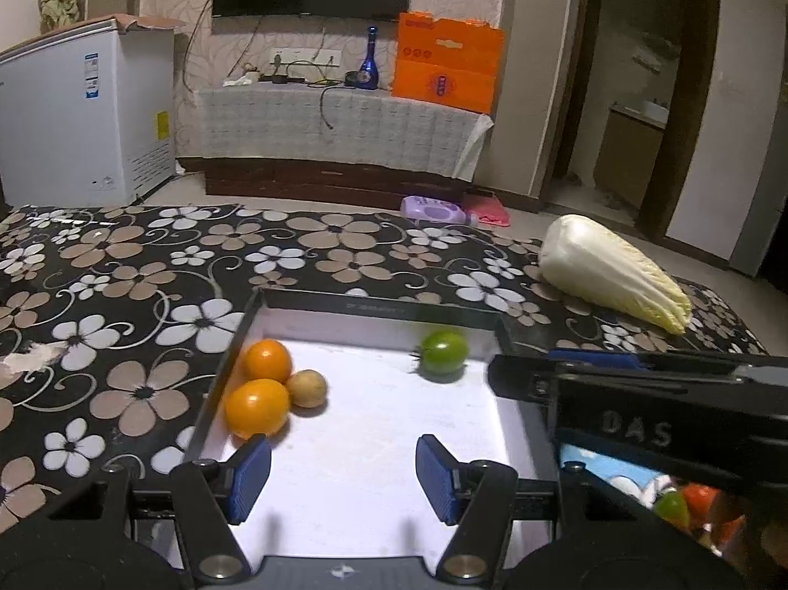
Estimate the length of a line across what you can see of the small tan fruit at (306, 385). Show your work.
Real size: about 2.4 cm
Edges: (303, 370), (312, 409)
Size in pixels = sqrt((312 - 303)^2 + (409 - 370)^2) = 40 px
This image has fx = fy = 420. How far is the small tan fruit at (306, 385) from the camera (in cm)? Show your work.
Distance = focal length * real size / size in pixels = 420 * 2.4 / 40 = 25.2 cm
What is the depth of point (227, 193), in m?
1.745
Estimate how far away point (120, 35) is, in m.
1.073
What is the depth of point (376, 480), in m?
0.217
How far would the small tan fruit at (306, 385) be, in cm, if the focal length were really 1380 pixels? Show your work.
Distance = focal length * real size / size in pixels = 1380 * 2.4 / 40 = 82.8 cm
